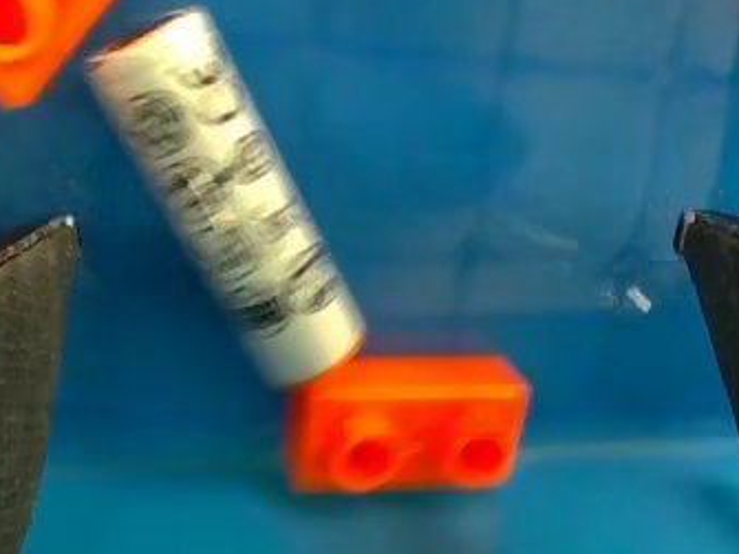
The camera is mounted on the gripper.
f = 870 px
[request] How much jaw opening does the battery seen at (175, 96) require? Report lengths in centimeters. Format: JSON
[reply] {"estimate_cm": 1.5}
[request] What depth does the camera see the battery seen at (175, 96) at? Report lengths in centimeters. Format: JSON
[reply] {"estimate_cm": 10.0}
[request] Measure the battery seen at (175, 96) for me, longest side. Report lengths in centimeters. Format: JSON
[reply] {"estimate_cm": 4.9}
